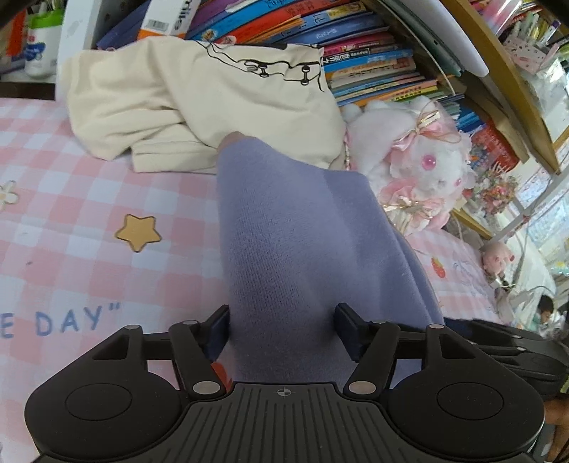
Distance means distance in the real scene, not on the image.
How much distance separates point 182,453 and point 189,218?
0.19 meters

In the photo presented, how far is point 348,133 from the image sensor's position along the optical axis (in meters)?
0.30

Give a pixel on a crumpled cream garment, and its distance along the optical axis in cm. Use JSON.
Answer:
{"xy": [199, 103], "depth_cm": 22.6}

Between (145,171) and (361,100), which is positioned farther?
(361,100)

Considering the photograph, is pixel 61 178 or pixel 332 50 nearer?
pixel 61 178

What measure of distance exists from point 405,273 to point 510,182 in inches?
22.24

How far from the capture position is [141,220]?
7.18 inches

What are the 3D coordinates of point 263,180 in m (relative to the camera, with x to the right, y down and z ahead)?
(-0.016, -0.046, 0.186)

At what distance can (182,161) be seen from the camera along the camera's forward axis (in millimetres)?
227

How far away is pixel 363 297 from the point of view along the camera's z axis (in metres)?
0.17

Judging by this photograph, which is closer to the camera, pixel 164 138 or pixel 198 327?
pixel 198 327

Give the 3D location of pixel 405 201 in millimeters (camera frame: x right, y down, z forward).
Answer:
(152, -55, 308)

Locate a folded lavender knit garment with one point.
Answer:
[292, 228]

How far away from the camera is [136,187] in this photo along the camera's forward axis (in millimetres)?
196

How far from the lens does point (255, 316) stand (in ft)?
0.40

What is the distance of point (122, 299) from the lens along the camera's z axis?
144 mm

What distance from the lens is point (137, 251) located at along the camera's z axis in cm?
16.7

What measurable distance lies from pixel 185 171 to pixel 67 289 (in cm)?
15.1

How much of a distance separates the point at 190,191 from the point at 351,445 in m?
0.22

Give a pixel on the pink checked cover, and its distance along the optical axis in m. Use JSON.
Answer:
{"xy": [71, 221], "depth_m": 0.150}
